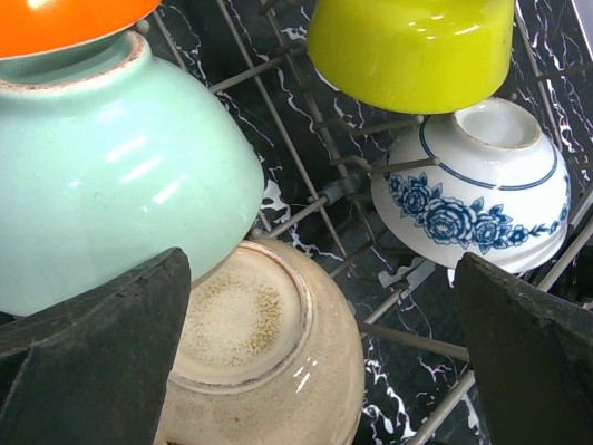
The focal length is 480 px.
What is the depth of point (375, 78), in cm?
22.9
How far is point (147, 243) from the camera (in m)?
0.154
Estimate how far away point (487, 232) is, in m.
0.244
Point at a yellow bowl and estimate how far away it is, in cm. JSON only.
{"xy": [414, 12], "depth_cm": 21.5}
